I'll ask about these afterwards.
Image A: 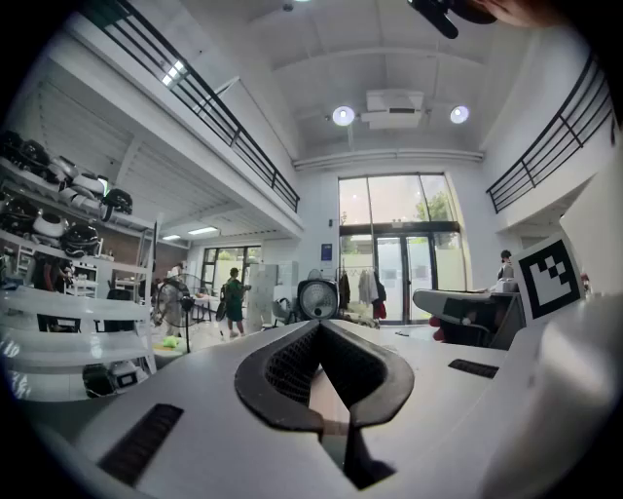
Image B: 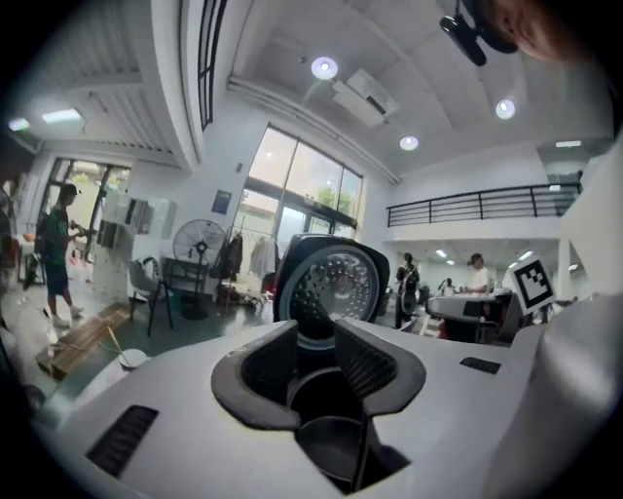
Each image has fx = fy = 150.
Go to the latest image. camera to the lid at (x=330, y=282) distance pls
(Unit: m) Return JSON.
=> {"result_m": 0.28}
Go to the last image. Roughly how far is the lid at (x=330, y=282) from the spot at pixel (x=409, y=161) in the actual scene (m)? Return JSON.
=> {"result_m": 6.22}
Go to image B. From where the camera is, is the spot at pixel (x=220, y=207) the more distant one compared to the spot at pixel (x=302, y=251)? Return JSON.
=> {"result": true}
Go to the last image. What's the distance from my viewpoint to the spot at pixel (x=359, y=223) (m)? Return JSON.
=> {"result_m": 4.62}
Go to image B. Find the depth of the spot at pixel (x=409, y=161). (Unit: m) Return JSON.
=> {"result_m": 4.39}
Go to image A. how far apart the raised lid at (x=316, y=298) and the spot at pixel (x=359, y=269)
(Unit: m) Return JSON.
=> {"result_m": 2.96}
